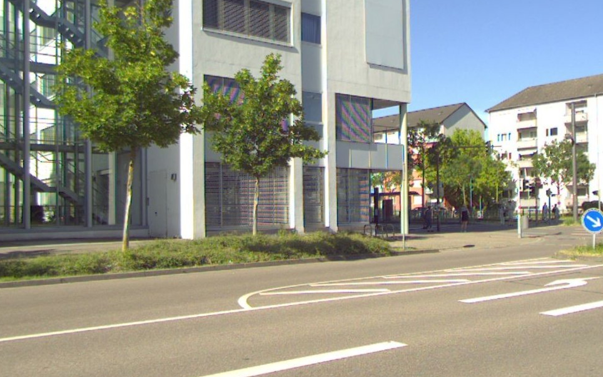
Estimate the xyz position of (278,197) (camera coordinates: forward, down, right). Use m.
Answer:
(28.22, 0.38, -1.05)

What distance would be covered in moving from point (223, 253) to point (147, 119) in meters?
4.11

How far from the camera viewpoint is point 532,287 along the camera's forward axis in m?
10.6

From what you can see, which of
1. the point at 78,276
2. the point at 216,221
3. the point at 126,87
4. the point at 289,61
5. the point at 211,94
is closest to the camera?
the point at 78,276

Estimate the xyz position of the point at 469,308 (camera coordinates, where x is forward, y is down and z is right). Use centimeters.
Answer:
(849, 159, 230)

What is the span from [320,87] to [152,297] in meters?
21.2

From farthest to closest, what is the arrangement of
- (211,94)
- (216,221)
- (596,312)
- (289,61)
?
(289,61) → (216,221) → (211,94) → (596,312)

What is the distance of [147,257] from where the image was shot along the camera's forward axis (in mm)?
15217

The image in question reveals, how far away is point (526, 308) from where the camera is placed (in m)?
8.66

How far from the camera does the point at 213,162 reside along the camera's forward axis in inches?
1026

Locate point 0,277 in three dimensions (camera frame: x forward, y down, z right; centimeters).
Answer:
(1245, 174, -614)

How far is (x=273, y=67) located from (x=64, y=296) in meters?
14.5

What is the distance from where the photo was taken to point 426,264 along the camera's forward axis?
14730 millimetres

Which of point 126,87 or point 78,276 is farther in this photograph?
point 126,87

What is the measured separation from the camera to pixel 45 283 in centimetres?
1200

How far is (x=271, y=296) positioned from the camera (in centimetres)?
957

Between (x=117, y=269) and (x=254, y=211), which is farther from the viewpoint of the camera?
(x=254, y=211)

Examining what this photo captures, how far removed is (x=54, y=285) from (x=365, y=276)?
6.03m

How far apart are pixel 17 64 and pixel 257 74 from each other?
40.5ft

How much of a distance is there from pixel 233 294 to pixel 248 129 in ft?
42.7

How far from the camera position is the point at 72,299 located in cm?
972

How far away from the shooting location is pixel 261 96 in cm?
2257

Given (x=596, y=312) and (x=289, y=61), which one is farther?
(x=289, y=61)
